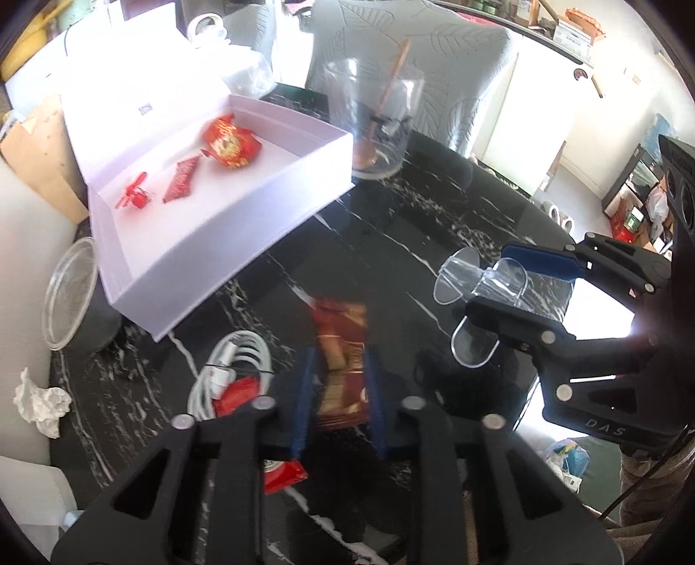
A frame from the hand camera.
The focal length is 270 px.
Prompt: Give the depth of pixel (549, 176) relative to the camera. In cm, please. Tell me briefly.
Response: Pixel (549, 176) appears at a camera distance of 129.9 cm.

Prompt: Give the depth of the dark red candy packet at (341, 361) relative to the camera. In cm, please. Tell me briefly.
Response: The dark red candy packet at (341, 361) appears at a camera distance of 15.6 cm.

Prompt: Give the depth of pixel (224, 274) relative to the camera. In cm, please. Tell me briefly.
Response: Pixel (224, 274) appears at a camera distance of 19.1 cm.

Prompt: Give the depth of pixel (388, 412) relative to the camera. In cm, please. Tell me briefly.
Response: Pixel (388, 412) appears at a camera distance of 7.5 cm.

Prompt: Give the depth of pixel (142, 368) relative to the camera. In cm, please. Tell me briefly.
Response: Pixel (142, 368) appears at a camera distance of 15.6 cm.

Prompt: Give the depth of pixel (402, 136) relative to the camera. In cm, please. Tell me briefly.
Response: Pixel (402, 136) appears at a camera distance of 20.6 cm.

